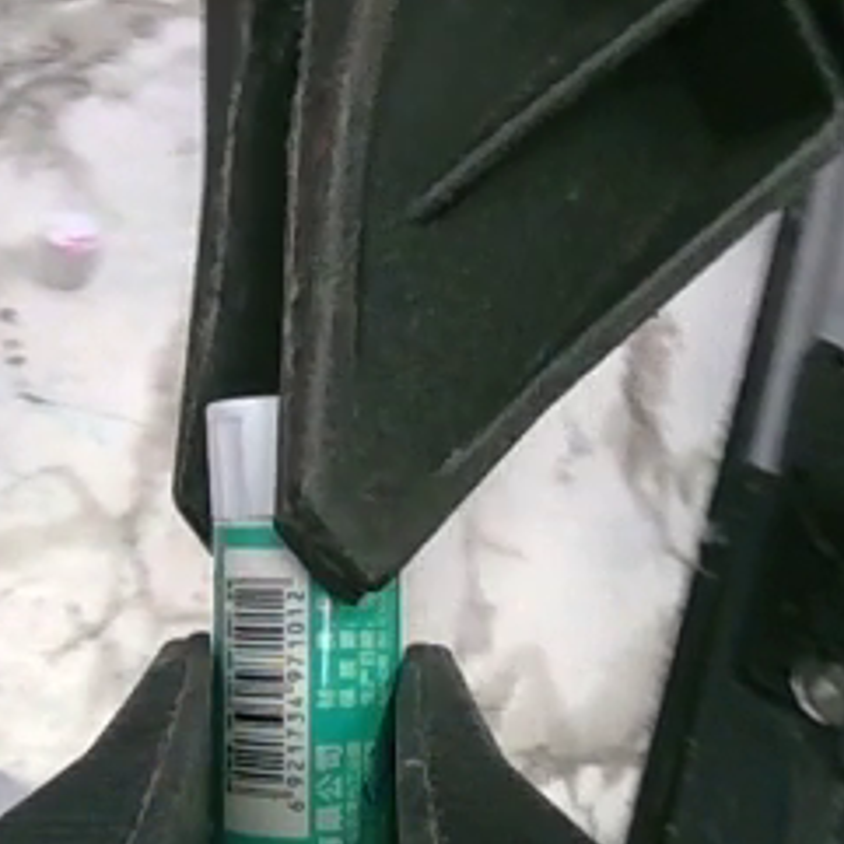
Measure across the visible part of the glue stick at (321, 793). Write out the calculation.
Real size: about 1.2 cm
Endpoints: (220, 795), (388, 793)
Size in the image = sqrt((388 - 220)^2 + (795 - 793)^2) = 168 px
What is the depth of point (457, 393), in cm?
14.1
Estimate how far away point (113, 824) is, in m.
0.094
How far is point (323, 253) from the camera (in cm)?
13.1
